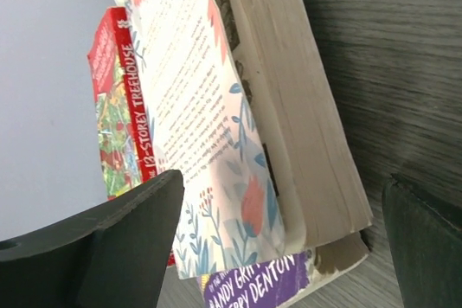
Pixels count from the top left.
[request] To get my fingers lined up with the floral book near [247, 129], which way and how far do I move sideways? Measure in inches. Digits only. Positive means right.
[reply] -0.4
